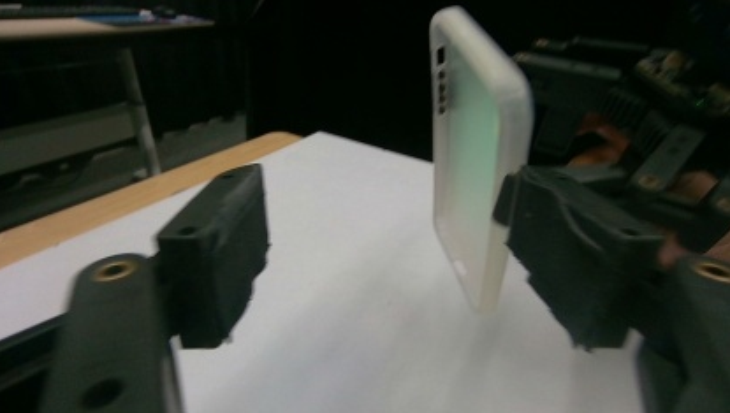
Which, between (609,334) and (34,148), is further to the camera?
(34,148)

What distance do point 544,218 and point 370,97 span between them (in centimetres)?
122.8

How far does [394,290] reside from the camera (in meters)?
0.33

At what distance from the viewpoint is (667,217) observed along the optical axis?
130 millimetres

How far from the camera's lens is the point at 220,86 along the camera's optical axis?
2409 mm

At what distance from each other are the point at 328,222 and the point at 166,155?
1.96 metres

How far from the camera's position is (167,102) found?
85.40 inches

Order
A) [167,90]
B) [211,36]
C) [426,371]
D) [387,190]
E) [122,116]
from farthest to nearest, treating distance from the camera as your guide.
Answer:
[167,90] > [122,116] > [211,36] > [387,190] > [426,371]

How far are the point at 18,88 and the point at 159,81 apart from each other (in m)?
0.65

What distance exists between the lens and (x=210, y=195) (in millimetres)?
89

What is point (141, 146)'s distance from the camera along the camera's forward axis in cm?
164.5

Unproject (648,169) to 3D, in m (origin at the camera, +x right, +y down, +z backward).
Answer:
(0.102, -0.013, -0.136)

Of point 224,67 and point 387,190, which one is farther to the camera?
point 224,67

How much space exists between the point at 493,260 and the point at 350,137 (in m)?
1.25

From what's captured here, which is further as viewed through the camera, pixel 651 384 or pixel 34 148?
pixel 34 148

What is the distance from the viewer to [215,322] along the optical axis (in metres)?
0.08

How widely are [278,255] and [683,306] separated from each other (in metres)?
0.33

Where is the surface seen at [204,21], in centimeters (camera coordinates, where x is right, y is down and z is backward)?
(-52.9, -61.1, -125.4)

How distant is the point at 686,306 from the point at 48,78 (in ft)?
7.08

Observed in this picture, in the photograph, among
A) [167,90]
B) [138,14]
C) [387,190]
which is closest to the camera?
[387,190]

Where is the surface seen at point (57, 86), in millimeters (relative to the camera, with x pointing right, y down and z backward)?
(-1337, -520, -1641)

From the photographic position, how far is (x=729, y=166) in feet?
0.48

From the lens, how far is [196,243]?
7.1 centimetres
